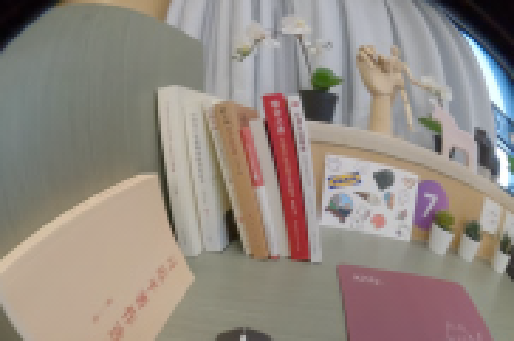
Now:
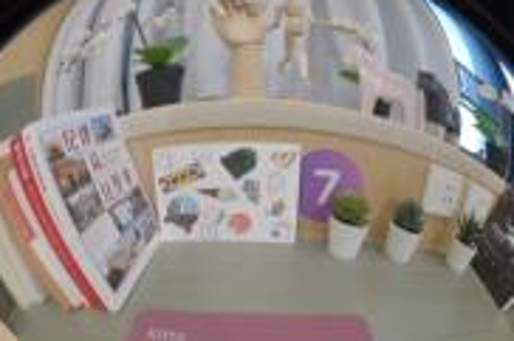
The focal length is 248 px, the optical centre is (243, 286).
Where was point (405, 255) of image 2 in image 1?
[470, 257]
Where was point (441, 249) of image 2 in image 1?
[488, 258]
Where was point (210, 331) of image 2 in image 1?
[391, 279]
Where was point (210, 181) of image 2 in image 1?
[364, 187]
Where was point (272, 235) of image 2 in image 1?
[397, 233]
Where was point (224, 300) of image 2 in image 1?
[389, 265]
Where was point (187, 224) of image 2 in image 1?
[343, 215]
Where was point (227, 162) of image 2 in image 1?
[376, 176]
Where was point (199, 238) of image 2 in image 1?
[348, 227]
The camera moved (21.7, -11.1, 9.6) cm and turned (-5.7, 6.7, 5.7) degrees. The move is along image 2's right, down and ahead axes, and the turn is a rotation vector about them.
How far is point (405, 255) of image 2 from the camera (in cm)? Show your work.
Same point in image 1: (470, 257)
Lens distortion: too large to triangulate
Depth ≈ 33.1 cm
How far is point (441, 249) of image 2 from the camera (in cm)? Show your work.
Same point in image 1: (488, 258)
Lens distortion: too large to triangulate
Depth ≈ 37.4 cm
